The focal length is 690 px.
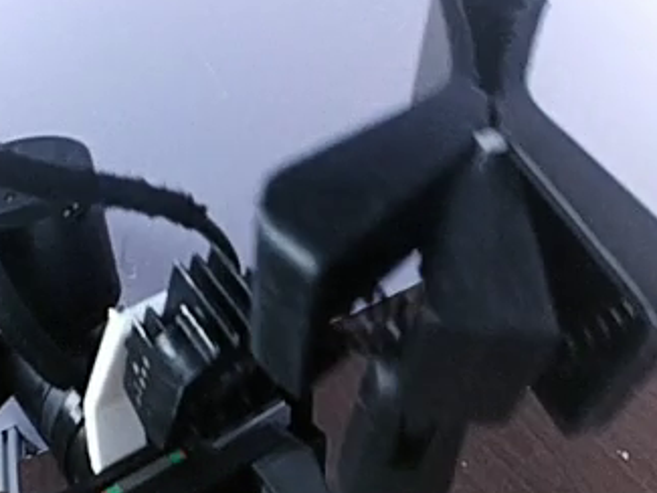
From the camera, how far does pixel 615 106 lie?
69.6 centimetres

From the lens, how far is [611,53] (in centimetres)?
66.9

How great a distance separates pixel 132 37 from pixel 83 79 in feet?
0.213

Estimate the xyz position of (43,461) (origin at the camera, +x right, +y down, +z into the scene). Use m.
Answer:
(-0.318, 0.241, 0.697)

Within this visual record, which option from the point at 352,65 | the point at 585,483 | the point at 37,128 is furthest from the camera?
the point at 352,65

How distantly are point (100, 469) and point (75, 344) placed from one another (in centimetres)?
5.3

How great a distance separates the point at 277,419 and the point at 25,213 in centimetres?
10.6

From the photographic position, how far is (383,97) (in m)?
0.798

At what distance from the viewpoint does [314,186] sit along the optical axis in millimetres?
75

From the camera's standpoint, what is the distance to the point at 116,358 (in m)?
0.167

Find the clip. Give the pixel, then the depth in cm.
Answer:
[476, 245], 8.1 cm

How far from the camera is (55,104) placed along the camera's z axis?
25.15 inches

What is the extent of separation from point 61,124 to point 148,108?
92 millimetres

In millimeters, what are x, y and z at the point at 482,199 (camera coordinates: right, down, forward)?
(19, -6, 83)

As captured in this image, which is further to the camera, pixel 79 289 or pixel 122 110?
pixel 122 110

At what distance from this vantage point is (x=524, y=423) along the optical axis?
1.975 feet

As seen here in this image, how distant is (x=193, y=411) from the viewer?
6.28 inches

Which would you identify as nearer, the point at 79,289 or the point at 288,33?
the point at 79,289
